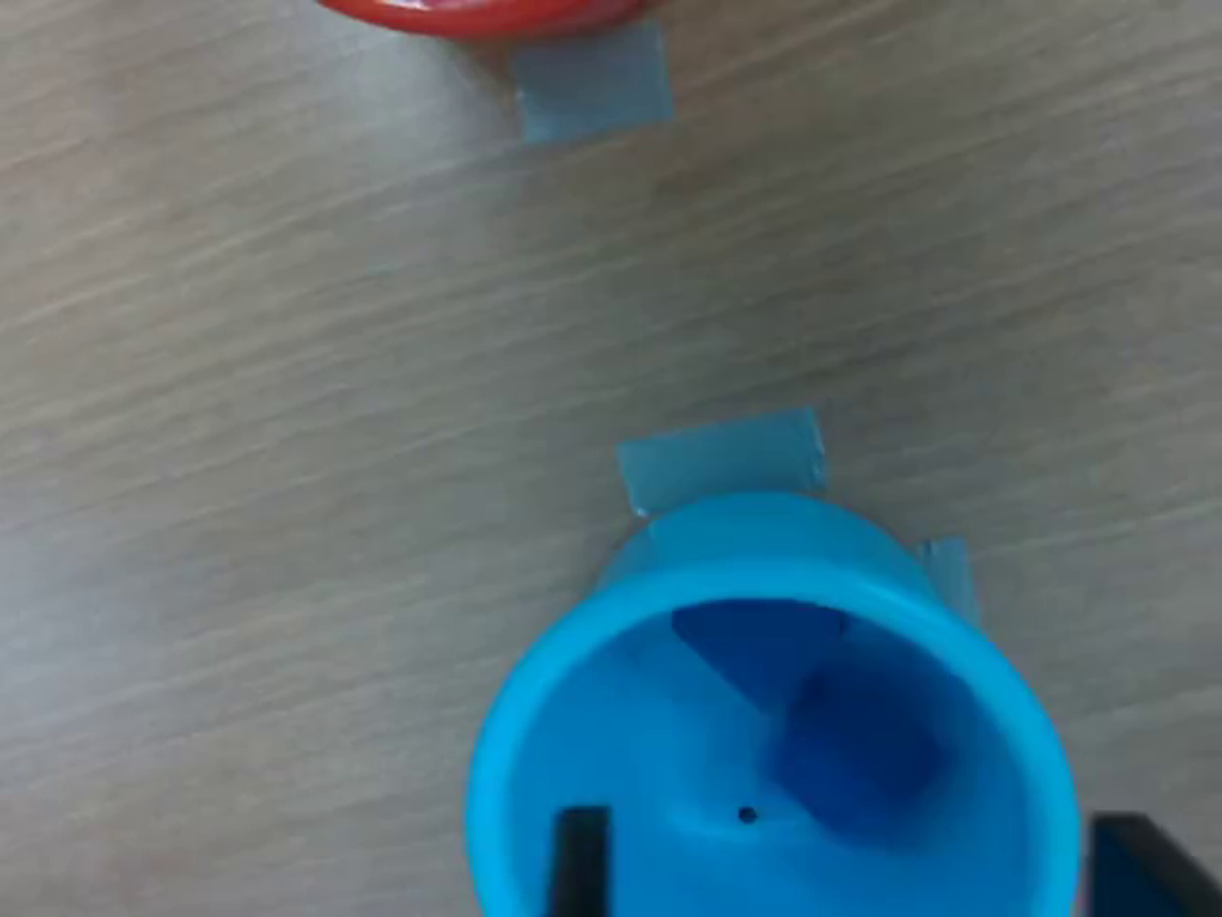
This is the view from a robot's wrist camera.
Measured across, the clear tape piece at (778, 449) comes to 1.5cm.
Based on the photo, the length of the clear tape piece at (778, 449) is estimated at 4.4cm.
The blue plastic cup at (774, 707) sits 26.2cm from the camera.
